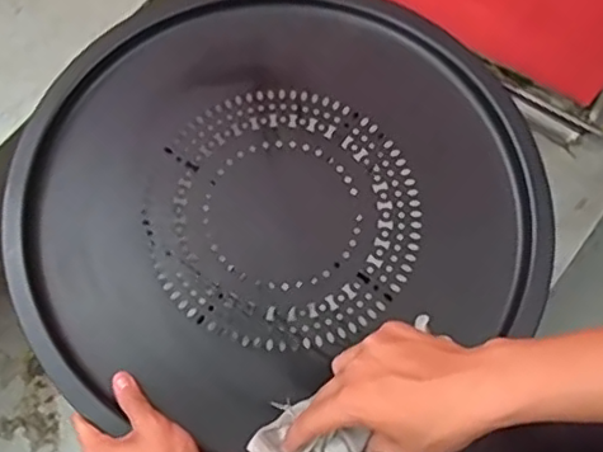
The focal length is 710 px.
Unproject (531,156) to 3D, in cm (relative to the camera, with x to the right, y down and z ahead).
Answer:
(19.6, -5.8, 62.0)

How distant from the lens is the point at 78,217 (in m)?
0.593

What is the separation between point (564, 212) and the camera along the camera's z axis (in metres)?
1.208

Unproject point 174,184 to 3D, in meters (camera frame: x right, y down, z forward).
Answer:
(-0.111, -0.035, 0.621)

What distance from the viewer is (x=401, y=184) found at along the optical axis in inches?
24.63

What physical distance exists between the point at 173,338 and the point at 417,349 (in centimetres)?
21.1

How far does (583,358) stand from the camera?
0.407 m

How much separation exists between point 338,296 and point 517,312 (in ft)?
0.518

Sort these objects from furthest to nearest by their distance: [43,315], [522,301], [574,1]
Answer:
[574,1], [522,301], [43,315]

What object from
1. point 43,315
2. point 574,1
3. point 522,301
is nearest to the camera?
point 43,315

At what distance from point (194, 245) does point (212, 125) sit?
0.117 meters

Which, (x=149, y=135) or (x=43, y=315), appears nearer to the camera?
(x=43, y=315)

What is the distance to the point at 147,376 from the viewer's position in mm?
557

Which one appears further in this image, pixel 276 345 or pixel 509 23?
pixel 509 23

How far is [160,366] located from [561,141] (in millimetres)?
893

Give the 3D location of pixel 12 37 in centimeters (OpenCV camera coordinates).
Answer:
(-35.7, -23.1, 87.8)

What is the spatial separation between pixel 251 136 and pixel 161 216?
0.354 ft

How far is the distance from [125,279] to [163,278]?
31mm

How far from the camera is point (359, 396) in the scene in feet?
1.488

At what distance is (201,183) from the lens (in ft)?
2.028

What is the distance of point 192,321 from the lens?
0.576m

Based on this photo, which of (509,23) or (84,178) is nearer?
(84,178)

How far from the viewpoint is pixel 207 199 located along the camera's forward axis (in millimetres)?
611
